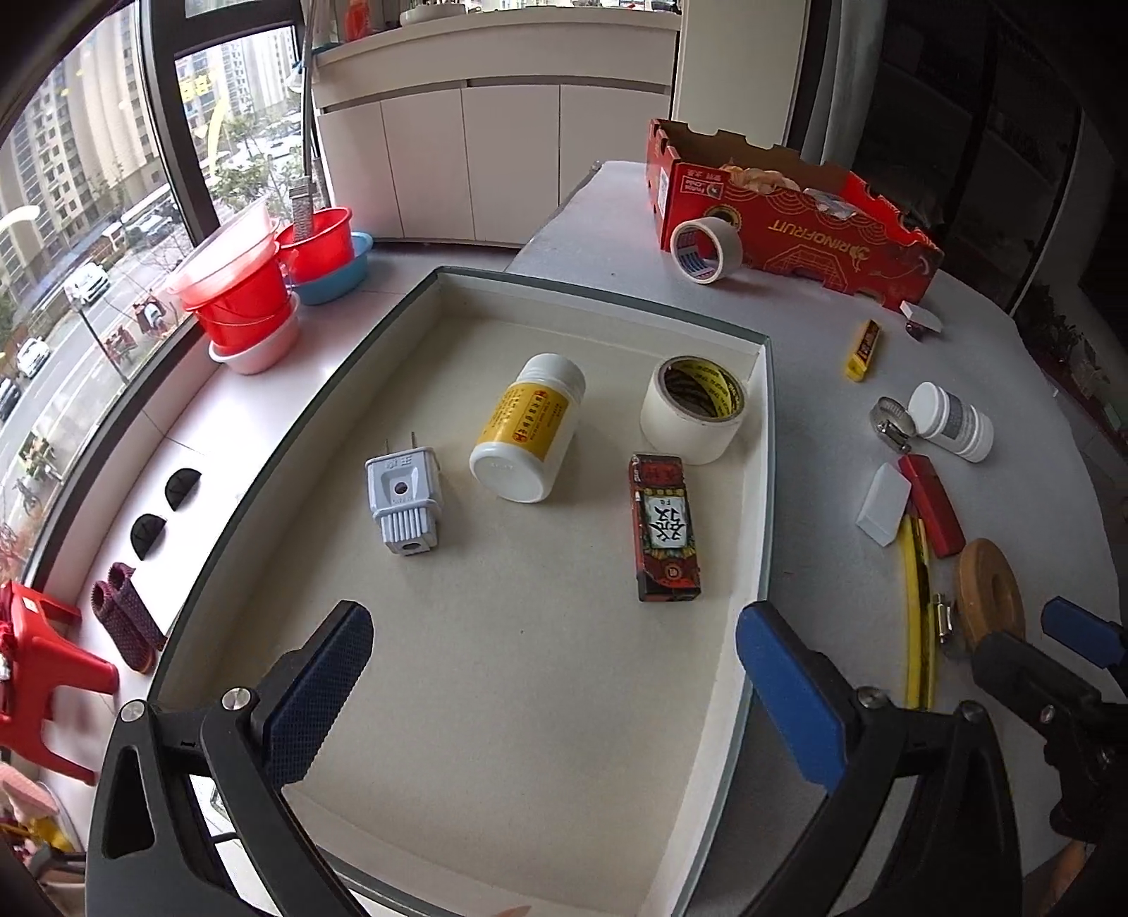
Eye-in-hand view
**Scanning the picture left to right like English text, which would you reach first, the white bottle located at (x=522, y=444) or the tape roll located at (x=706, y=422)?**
the white bottle

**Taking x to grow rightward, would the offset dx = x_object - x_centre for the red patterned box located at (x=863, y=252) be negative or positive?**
positive

